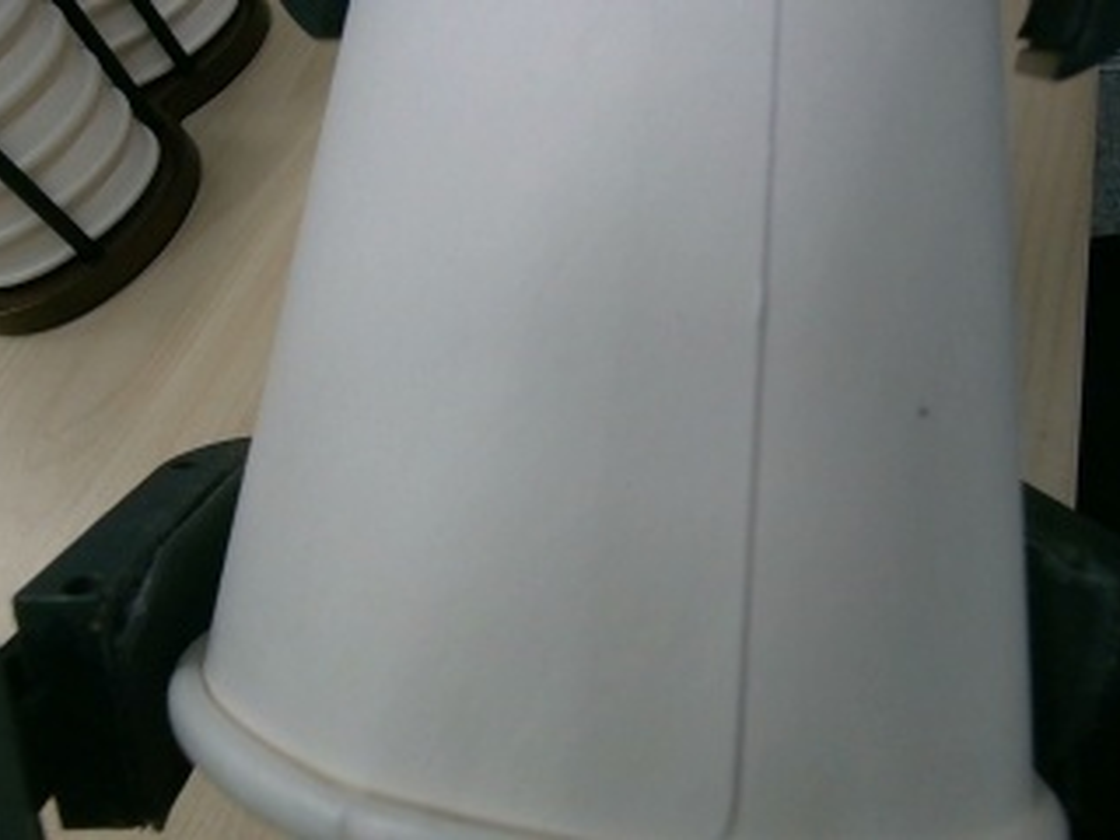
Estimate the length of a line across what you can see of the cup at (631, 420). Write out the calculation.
True size ~ 6.0 cm
Opposite edges: (260, 420), (1013, 420)
Size in the image = 1013 - 260 = 753 px
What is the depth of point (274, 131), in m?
0.28
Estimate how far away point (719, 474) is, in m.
0.05
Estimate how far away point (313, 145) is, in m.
0.27
